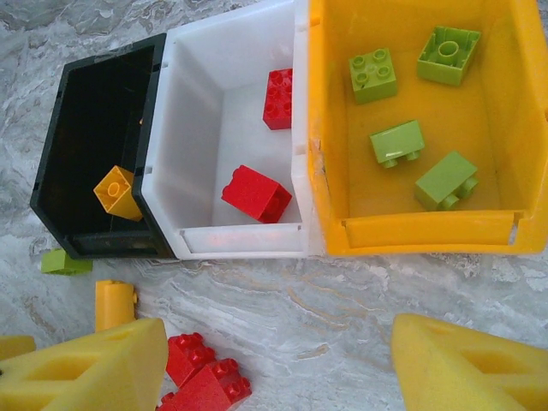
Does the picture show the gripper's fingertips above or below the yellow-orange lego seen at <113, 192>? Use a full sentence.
The gripper's fingertips appear below the yellow-orange lego seen at <113, 192> in the picture.
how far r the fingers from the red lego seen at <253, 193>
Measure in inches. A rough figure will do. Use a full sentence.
The distance separating the red lego seen at <253, 193> from the fingertips is 7 in.
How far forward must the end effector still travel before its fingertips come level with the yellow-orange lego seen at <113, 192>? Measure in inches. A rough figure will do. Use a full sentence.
Measured along the approach axis, the fingertips are short of the yellow-orange lego seen at <113, 192> by 8 in.
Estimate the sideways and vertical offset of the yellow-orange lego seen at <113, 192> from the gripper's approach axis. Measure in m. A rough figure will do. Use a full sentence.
The in-plane displacement from the gripper axis to the yellow-orange lego seen at <113, 192> amounts to 0.15 m to the left and 0.05 m down.
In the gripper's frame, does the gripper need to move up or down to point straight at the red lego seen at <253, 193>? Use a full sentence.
For pointing at the red lego seen at <253, 193>, the required vertical shift in the gripper's own frame is down.
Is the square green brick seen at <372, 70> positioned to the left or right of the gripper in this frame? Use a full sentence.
Compared with the jaws, the square green brick seen at <372, 70> is off to the right.
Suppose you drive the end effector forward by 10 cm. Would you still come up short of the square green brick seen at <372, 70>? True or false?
True
